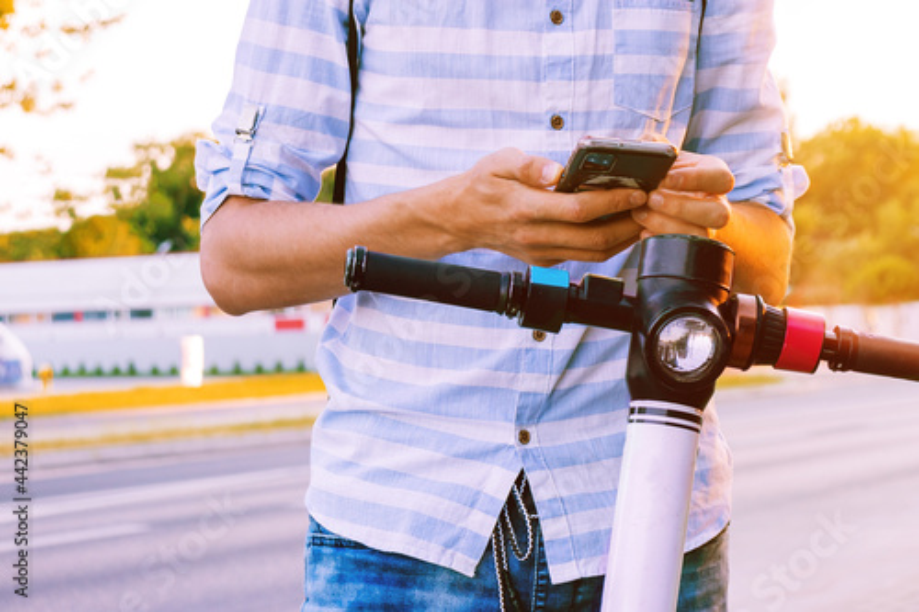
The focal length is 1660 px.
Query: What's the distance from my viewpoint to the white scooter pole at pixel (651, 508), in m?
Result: 1.242 metres
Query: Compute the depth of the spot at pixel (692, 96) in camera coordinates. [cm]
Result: 182.5 centimetres
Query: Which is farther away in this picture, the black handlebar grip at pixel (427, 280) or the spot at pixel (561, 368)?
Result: The spot at pixel (561, 368)
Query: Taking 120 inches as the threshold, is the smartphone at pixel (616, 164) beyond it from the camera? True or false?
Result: False
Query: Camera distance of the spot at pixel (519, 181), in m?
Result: 1.464 metres
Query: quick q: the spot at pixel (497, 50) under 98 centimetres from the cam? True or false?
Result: False
